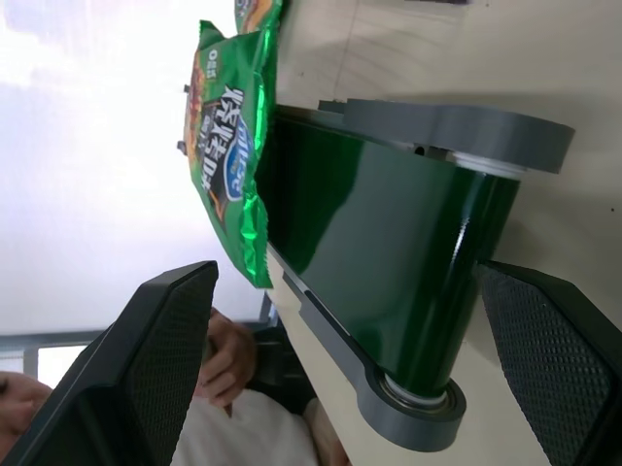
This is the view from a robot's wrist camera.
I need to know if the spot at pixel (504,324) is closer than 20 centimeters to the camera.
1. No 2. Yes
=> 2
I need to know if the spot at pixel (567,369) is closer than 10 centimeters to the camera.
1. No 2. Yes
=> 2
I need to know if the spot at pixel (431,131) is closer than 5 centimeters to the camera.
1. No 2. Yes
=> 1
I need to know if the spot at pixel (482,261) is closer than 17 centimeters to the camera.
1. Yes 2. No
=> 1
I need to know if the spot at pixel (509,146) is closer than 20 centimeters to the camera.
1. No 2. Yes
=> 2
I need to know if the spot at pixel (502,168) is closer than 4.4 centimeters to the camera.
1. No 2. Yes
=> 1
